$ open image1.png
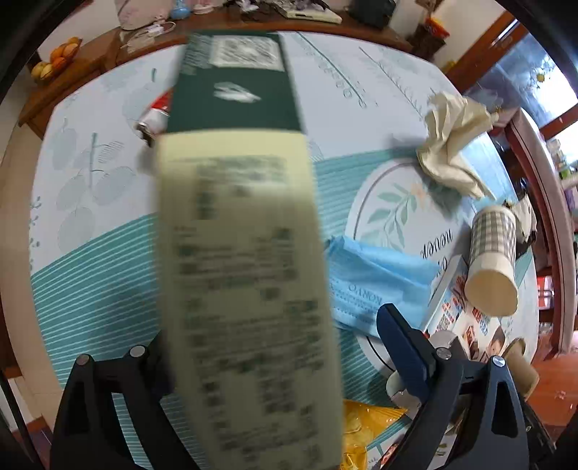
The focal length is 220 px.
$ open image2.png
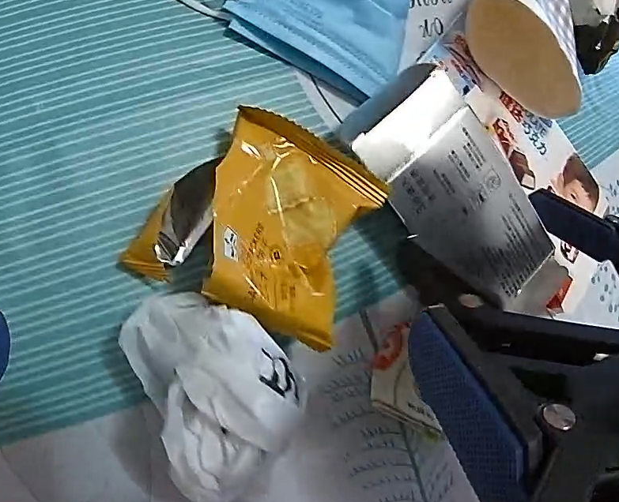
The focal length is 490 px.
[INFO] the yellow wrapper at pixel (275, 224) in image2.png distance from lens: 0.169 m
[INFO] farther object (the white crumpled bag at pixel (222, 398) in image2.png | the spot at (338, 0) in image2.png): the spot at (338, 0) in image2.png
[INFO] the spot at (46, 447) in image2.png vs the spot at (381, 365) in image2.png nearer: the spot at (46, 447) in image2.png
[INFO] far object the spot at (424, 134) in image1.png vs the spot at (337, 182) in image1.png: the spot at (424, 134) in image1.png
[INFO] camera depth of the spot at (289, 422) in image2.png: 0.141 m
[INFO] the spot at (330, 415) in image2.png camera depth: 0.199 m
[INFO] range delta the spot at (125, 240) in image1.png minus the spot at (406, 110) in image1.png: -0.073 m
